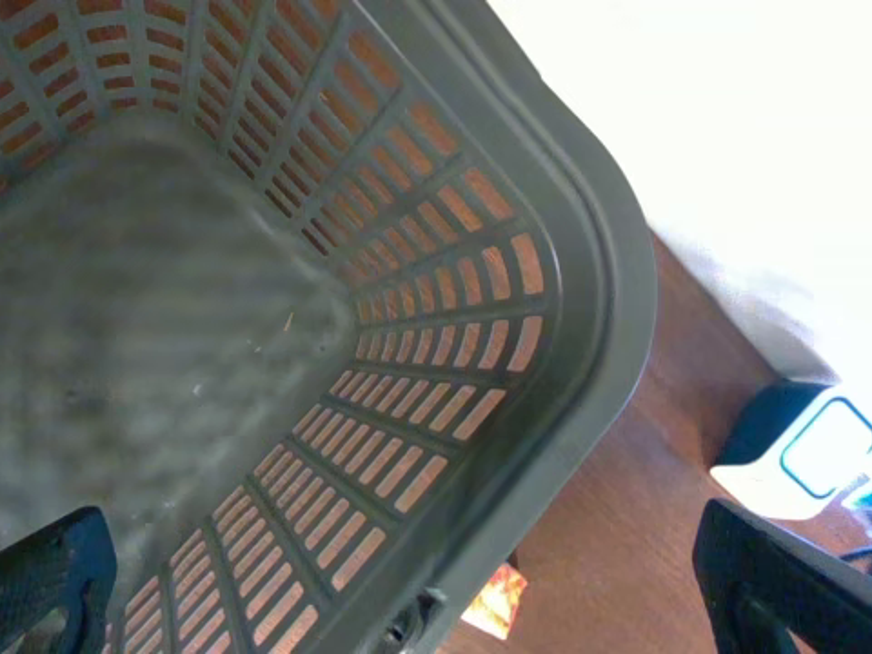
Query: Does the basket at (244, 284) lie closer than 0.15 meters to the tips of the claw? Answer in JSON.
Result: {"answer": false}
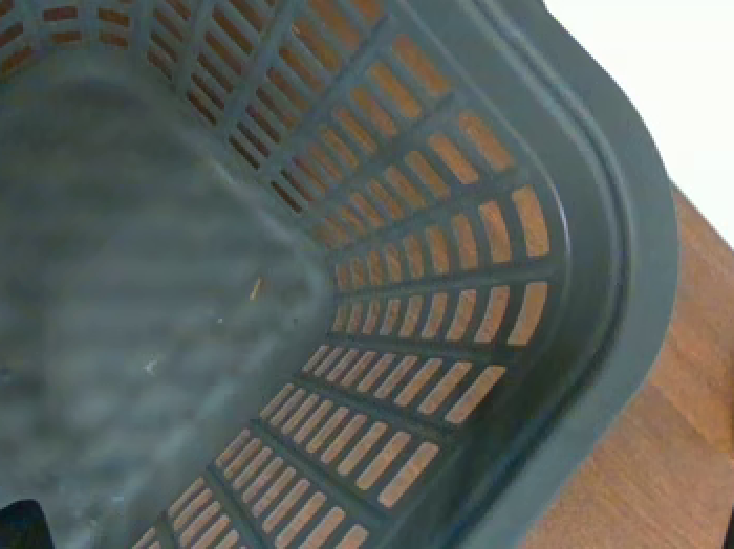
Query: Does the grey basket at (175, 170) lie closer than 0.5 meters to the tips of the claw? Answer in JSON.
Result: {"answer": true}
